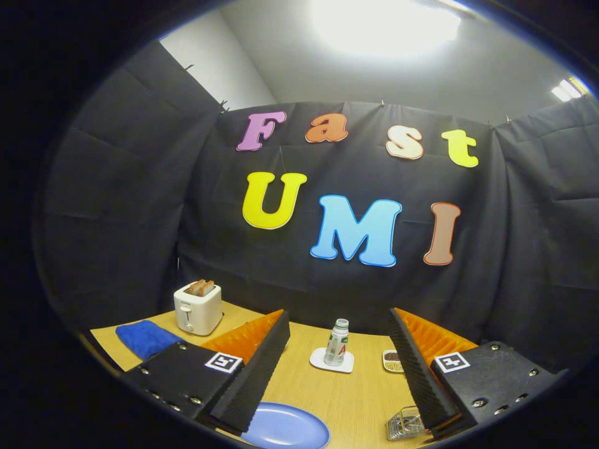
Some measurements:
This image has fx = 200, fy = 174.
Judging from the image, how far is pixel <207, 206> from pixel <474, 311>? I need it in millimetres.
1464 mm

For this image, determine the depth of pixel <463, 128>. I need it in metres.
0.692 m

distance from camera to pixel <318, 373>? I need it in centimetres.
43.4 cm

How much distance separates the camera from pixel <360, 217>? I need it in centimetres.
80.7 cm

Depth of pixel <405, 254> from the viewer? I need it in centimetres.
72.5 cm

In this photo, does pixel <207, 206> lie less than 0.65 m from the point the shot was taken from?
no

